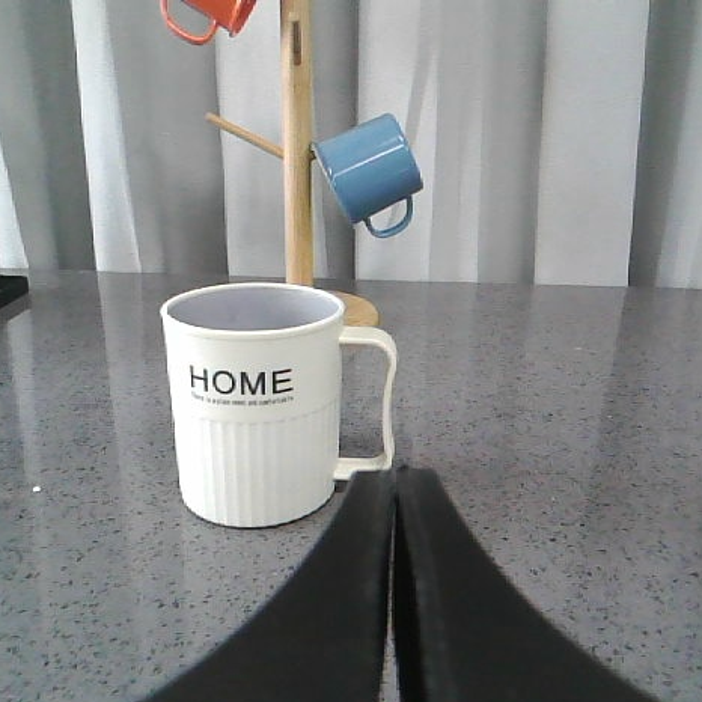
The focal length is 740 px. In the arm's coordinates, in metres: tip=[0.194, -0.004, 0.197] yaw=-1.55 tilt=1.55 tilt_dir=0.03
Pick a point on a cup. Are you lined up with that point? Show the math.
Cup: pixel (256, 404)
Going straight down, the gripper lands: below the image
Gap right in the image ≈ -0.060 m
Gap up in the image ≈ 0.174 m
Image right, in the arm's axes = (cos(yaw), sin(yaw)) = (cos(-1.55), sin(-1.55)) = (0.021, -1.000)
Image up, in the arm's axes = (-sin(yaw), cos(yaw)) = (1.000, 0.021)
Move = gap right · image right + gap up · image up = -0.060 · (0.021, -1.000) + 0.174 · (1.000, 0.021) = (0.173, 0.064) m
Target = tip + move = (0.194, -0.004) + (0.173, 0.064) = (0.367, 0.060) m
Length of the move = √(0.173² + 0.064²) = 0.184 m
Lined up (within 0.02 m)? 0.184 ≥ 0.02, so no
